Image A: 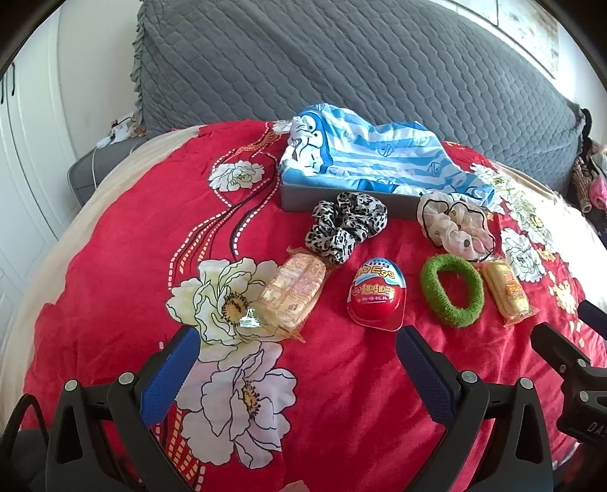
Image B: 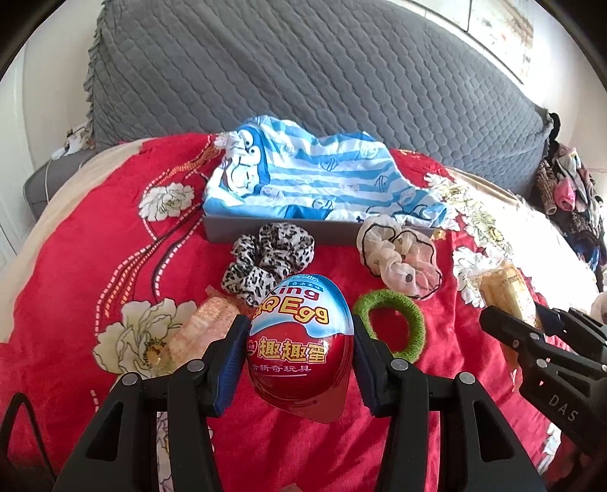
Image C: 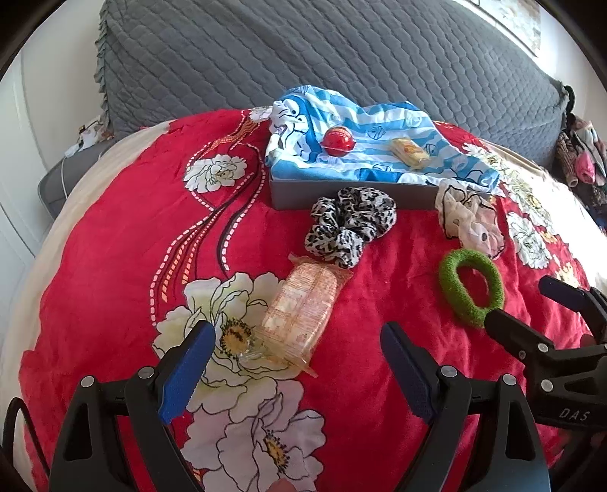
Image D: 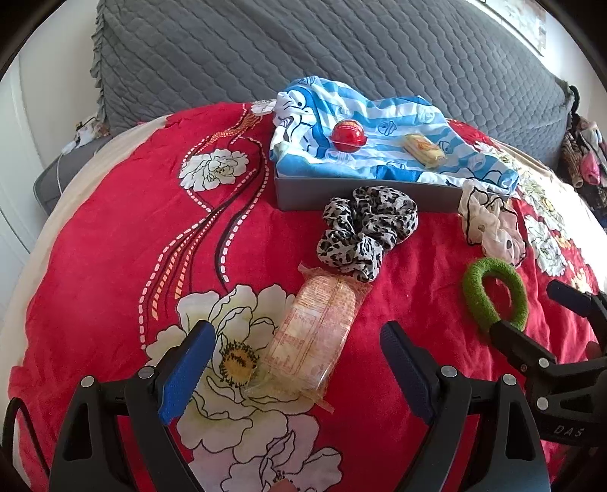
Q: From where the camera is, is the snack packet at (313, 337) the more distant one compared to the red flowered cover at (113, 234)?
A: nope
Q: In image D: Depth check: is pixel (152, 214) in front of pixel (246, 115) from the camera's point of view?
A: yep
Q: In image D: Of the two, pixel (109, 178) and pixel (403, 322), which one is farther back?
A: pixel (109, 178)
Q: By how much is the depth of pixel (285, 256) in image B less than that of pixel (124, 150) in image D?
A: 94 millimetres
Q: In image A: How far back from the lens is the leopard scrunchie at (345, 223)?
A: 238 millimetres
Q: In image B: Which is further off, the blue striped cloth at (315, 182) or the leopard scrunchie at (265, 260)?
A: the blue striped cloth
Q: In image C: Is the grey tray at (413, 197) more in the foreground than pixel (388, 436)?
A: nope
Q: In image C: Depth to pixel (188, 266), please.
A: 196 millimetres
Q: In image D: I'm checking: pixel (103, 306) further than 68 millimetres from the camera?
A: yep
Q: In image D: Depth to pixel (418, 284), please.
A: 175 millimetres
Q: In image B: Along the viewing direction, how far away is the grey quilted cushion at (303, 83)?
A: 514 millimetres
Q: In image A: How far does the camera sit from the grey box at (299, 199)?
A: 285 millimetres
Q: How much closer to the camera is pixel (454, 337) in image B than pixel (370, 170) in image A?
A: 167 millimetres
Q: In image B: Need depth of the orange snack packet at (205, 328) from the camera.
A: 173 millimetres
